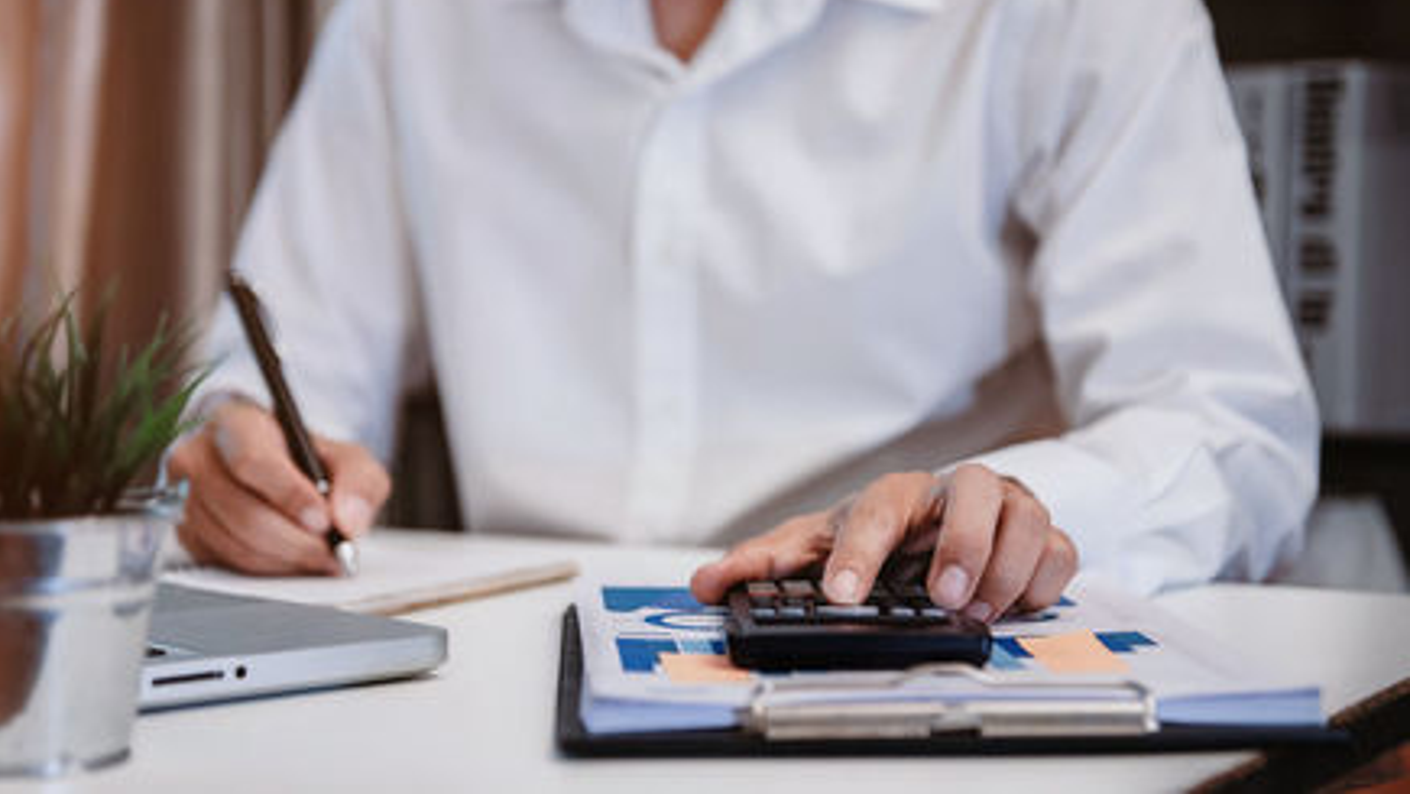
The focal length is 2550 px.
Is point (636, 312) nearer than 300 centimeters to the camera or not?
Yes
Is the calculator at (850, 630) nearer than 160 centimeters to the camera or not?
Yes
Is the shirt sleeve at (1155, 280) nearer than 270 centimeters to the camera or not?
Yes
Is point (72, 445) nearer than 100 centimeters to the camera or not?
Yes
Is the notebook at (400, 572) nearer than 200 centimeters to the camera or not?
Yes
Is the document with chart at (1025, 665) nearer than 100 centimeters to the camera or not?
Yes
